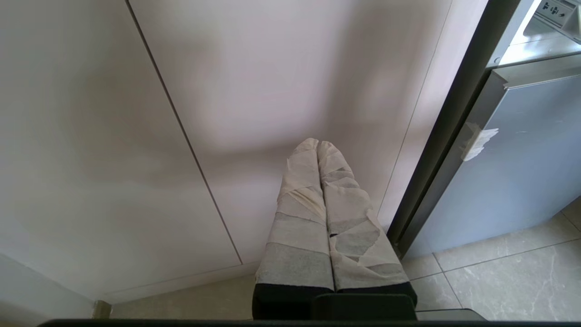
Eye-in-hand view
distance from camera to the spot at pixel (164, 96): 47.1 centimetres
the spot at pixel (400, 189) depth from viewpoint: 87.2 centimetres
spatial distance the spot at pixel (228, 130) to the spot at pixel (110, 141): 20.1 centimetres
